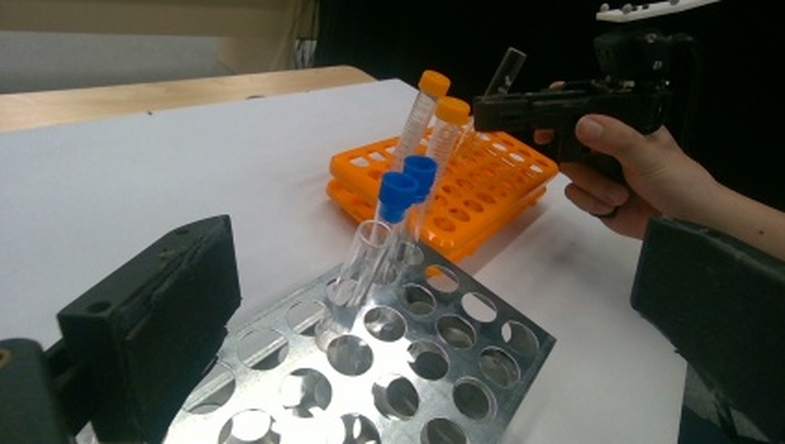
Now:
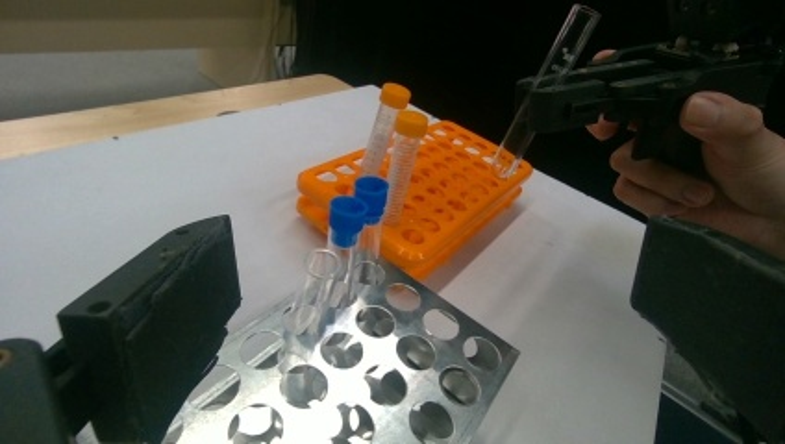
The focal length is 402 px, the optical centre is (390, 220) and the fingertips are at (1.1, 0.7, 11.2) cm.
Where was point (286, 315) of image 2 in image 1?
[328, 287]
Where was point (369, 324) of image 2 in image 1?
[408, 303]
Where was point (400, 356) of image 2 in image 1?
[441, 333]
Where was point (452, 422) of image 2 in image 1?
[488, 404]
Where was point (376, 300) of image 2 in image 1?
[416, 280]
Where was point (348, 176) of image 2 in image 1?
[380, 163]
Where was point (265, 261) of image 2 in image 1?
[293, 242]
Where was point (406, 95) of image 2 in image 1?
[446, 83]
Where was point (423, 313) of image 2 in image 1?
[461, 295]
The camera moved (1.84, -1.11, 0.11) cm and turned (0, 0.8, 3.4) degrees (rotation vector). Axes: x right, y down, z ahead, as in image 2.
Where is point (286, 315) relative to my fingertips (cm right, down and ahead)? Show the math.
Match in image 1: (328, 287)
Lens distortion: small
With the camera's turn undone = (328, 287) rotated by (0, -0.8, -3.4) degrees = (326, 291)
Disparity in x = 326 − 286 = 40 px
Pixels from centre = 326 − 390 = -64 px
Depth = (focal length × move right − pixels from centre × move ahead) / disparity = (402 × 1.84 − (-64) × 0.11) / 40 = (739.68 − (-7.04)) / 40 = 746.72 / 40 = 18.7 cm
Right of the camera = (x − centre x) × depth / focal length = (286 − 390) × 18.7 / 402 = -4.8 cm
Down from the camera = (y − centre y) × depth / focal length = (315 − 220) × 18.7 / 402 = 4.4 cm
Offset = (right, down, depth) − fingertips = (-4.8, 4.4, 18.7) − (1.1, 0.7, 11.2) = (-5.9, 3.7, 7.5) cm
Would the fingertips close on that exact spot? no
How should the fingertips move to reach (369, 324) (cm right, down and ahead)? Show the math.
Match in image 1: (408, 303)
Lens distortion: small
With the camera's turn undone = (408, 303) rotated by (0, -0.8, -3.4) degrees = (407, 302)
Disparity in x = 407 − 369 = 38 px
Pixels from centre = 407 − 390 = 17 px
Depth = (focal length × move right − pixels from centre × move ahead) / disparity = (402 × 1.84 − 17 × 0.11) / 38 = (739.68 − 1.87) / 38 = 737.81 / 38 = 19.4 cm
Right of the camera = (x − centre x) × depth / focal length = (369 − 390) × 19.4 / 402 = -1.0 cm
Down from the camera = (y − centre y) × depth / focal length = (324 − 220) × 19.4 / 402 = 5.0 cm
Offset = (right, down, depth) − fingertips = (-1.0, 5.0, 19.4) − (1.1, 0.7, 11.2) = (-2.1, 4.3, 8.2) cm
Would the fingertips close on that exact spot? no
